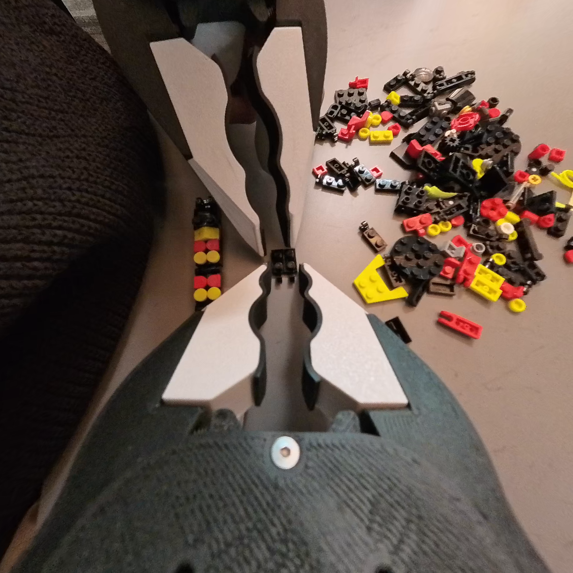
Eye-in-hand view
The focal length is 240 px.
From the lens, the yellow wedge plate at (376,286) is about one hundred forty-nine millimetres away.
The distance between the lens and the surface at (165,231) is one hundred sixty-eight millimetres.
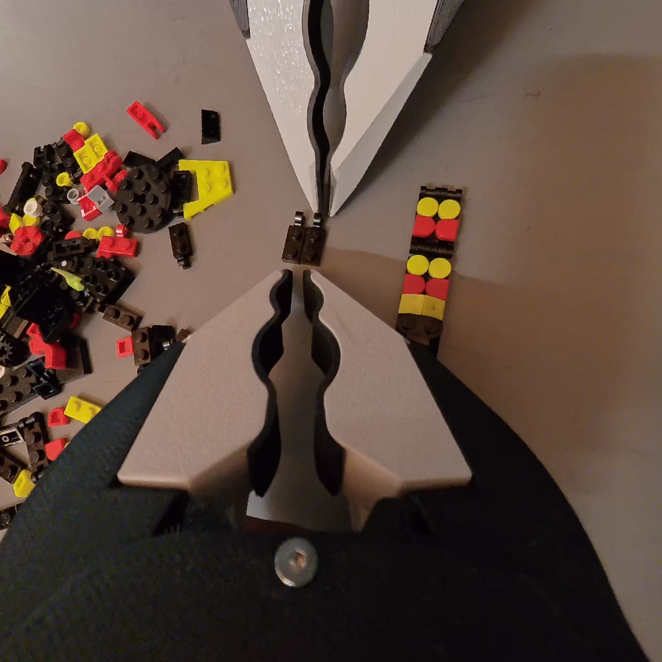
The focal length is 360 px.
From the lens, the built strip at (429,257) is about one hundred forty-four millimetres away.
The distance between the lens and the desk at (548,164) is one hundred fifty-one millimetres.
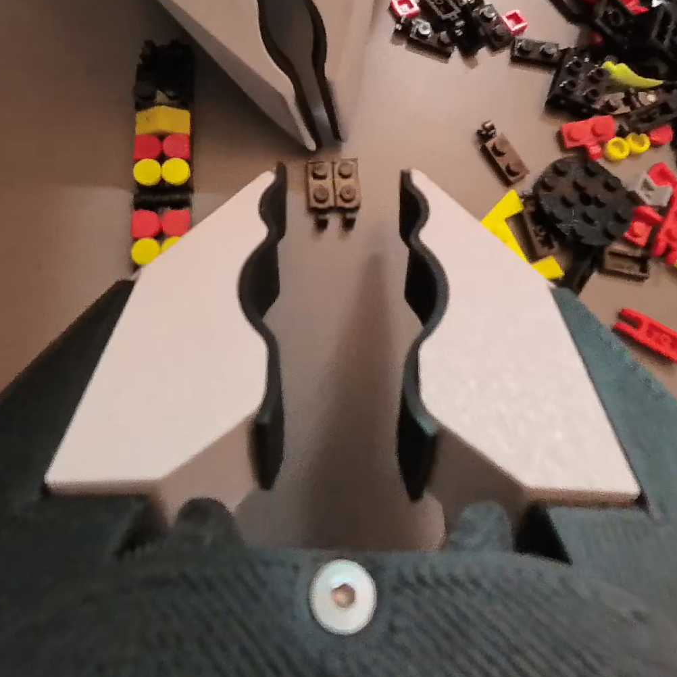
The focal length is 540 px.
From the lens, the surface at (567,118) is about one hundred seventy-five millimetres away.
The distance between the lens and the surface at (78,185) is one hundred sixty-two millimetres.
